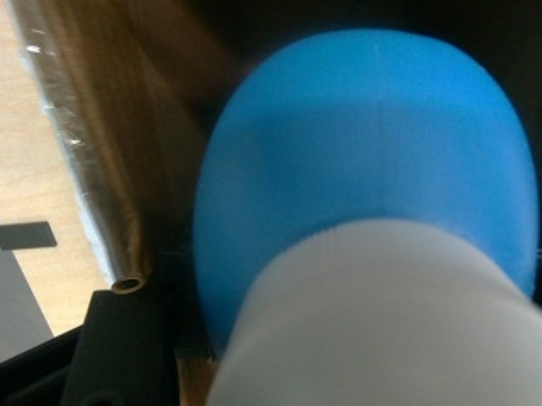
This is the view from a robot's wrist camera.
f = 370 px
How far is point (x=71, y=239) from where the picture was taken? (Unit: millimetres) 293
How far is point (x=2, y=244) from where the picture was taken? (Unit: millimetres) 301
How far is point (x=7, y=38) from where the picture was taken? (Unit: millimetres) 237
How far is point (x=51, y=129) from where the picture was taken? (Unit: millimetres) 258
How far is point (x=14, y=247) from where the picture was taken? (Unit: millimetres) 301
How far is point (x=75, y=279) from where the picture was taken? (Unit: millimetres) 308
